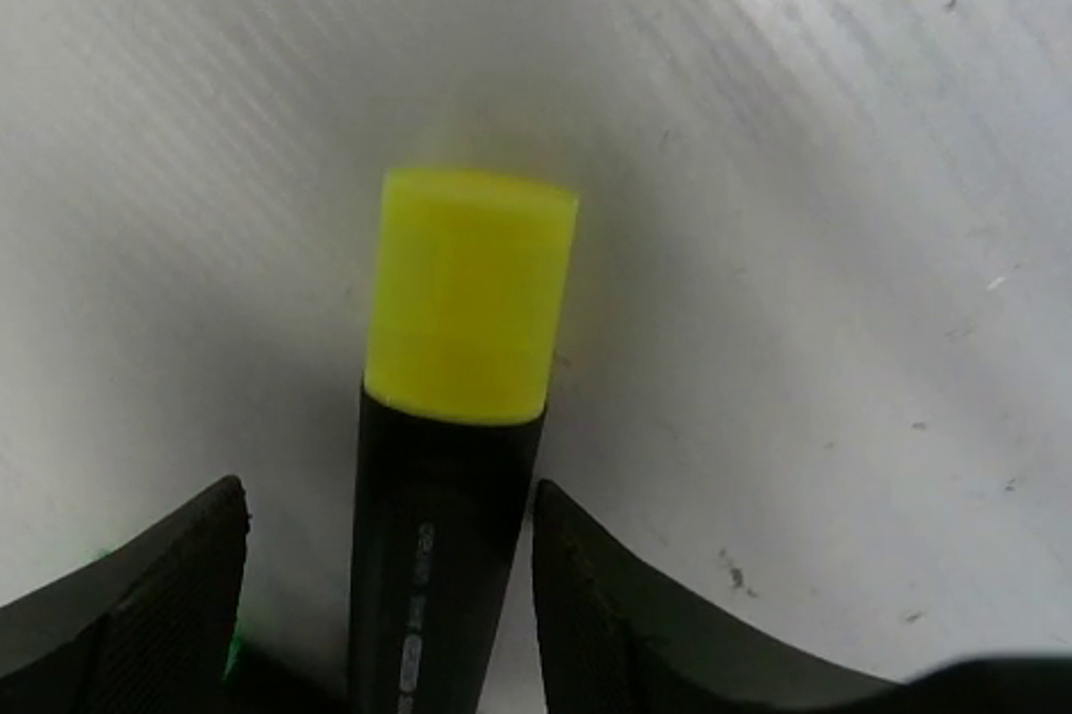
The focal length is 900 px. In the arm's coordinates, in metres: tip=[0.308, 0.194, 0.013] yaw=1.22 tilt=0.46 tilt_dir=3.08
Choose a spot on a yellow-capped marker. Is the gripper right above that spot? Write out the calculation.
Yellow-capped marker: at (476, 239)
Where the gripper would land: (386, 499)
Gap right in the picture ~ 0.014 m
Gap up in the picture ~ 0.049 m
Picture right, in the arm's axes = (cos(yaw), sin(yaw)) = (cos(1.22), sin(1.22)) = (0.344, 0.939)
Picture up, in the arm's axes = (-sin(yaw), cos(yaw)) = (-0.939, 0.344)
Move = gap right * picture right + gap up * picture up = 0.014 * (0.344, 0.939) + 0.049 * (-0.939, 0.344) = (-0.041, 0.030) m
Target = tip + move = (0.308, 0.194) + (-0.041, 0.030) = (0.267, 0.224) m
Length of the move = sqrt((-0.041)**2 + 0.030**2) = 0.051 m
Lined up (within 0.02 m)? 0.051 >= 0.02, so no
